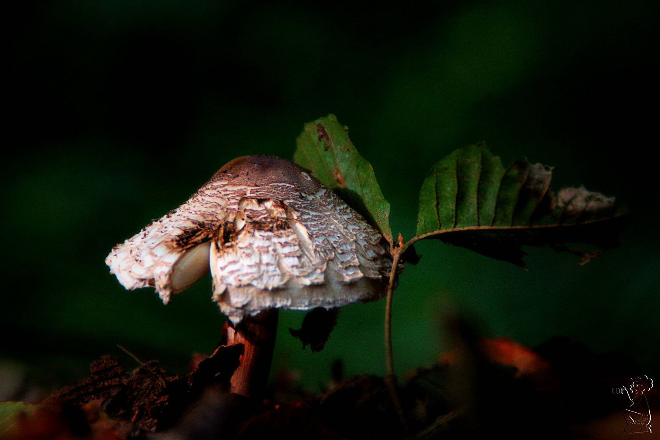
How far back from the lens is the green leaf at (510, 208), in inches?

Approx. 4.7 inches.

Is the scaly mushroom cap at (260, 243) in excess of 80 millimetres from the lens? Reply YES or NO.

YES.

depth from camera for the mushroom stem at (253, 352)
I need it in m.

Approx. 0.137 metres.

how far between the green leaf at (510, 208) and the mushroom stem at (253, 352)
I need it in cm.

Approx. 9.4 centimetres.

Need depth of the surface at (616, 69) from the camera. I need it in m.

Approx. 0.179 metres.

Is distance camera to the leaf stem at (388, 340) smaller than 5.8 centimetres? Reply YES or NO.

NO.

